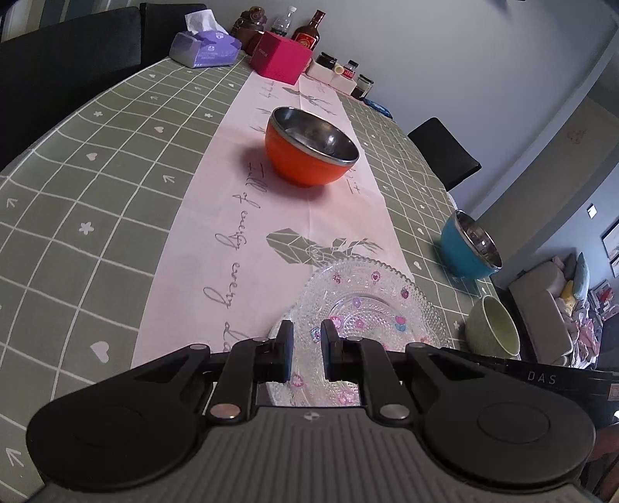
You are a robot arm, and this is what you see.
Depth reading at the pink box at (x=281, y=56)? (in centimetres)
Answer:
62.0 centimeters
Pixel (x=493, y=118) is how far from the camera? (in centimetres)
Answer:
110.1 centimeters
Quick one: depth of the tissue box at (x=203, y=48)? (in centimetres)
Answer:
47.5 centimeters
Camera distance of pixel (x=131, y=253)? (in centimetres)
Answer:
19.9 centimeters
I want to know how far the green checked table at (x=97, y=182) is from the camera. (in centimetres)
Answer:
21.7 centimeters
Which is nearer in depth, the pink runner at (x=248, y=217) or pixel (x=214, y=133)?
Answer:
the pink runner at (x=248, y=217)
